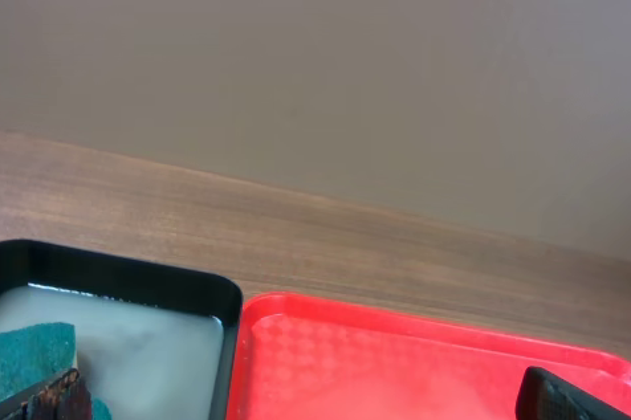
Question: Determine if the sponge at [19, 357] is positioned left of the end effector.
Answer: Yep.

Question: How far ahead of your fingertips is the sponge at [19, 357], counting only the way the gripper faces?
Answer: 117 millimeters.

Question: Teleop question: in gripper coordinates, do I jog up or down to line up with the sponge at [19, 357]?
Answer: Down.

